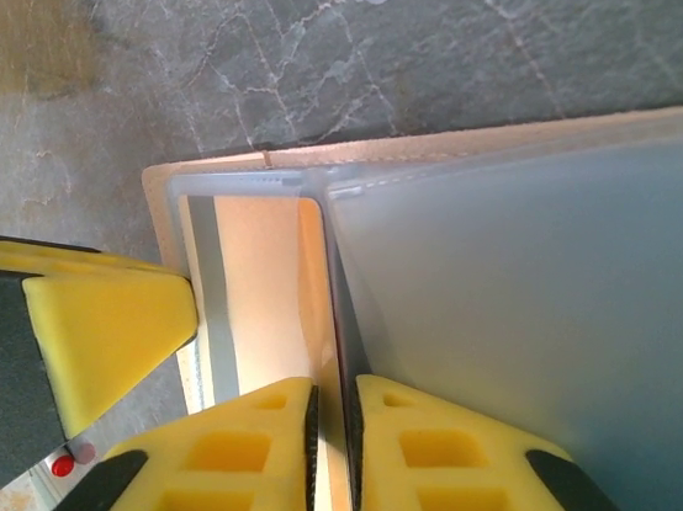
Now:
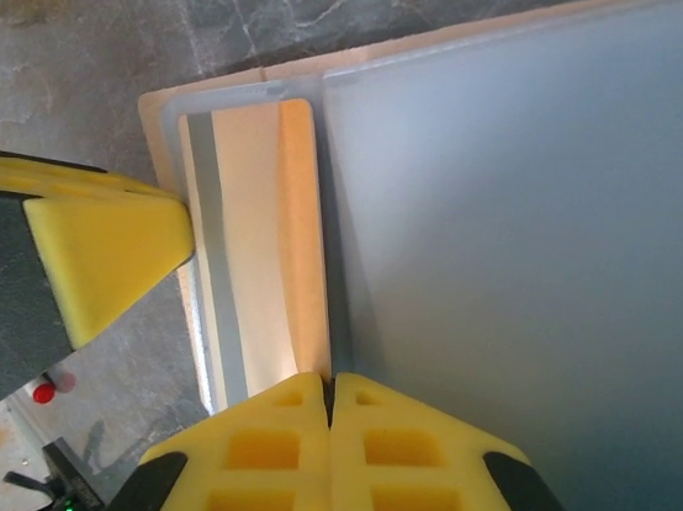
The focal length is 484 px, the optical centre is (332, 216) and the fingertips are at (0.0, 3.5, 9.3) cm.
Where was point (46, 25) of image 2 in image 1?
[66, 118]
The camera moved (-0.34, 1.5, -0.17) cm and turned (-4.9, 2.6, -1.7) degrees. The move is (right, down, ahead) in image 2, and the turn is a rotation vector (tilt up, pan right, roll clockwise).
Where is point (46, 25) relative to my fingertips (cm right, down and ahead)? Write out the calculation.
Match in image 1: (66, 118)
Lens distortion: small
Corrected for the turn = (66, 118) rotated by (4.9, -2.6, 1.7) degrees = (34, 62)
Disparity in y = 62 - 25 = 37 px
Pixels from centre = 62 - 216 = -154 px
Depth = (focal length * move down - pixels from centre * move ahead) / disparity = (484 * 1.5 - (-154) * (-0.17)) / 37 = (726 - 26.18) / 37 = 699.82 / 37 = 18.9 cm
Right of the camera ≈ -11.4 cm
Down from the camera ≈ -7.6 cm
Offset = (right, down, depth) - fingertips = (-11.4, -7.6, 18.9) - (0.0, 3.5, 9.3) = (-11.4, -11.1, 9.6) cm
Would the fingertips close on that exact spot? no
